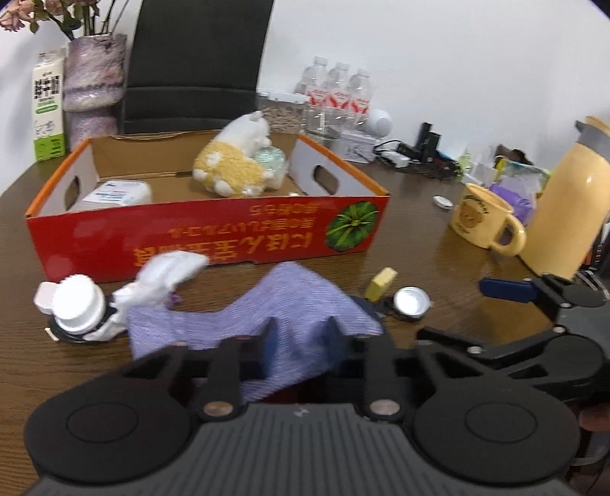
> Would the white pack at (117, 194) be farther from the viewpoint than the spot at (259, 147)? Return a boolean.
false
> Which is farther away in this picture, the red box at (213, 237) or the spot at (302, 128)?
the spot at (302, 128)
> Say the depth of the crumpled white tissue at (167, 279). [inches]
6.5 in
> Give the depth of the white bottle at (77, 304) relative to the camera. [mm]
137 mm
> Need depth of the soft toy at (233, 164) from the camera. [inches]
12.1 in
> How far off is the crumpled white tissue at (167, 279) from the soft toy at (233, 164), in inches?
7.2 in
